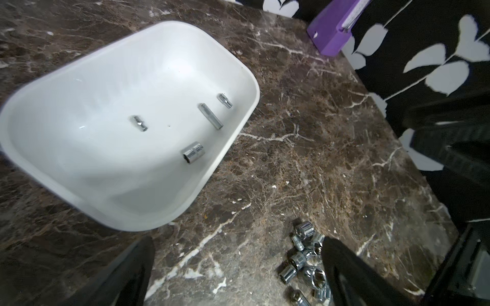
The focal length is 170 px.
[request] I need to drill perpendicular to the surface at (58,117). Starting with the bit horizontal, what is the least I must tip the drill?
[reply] 3°.
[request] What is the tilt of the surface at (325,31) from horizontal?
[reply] 84°.
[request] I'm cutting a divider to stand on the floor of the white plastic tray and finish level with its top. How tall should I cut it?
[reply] 2.5 inches.
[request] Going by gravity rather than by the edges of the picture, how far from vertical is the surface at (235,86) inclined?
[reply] 7°.
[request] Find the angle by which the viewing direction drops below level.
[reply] 56°.
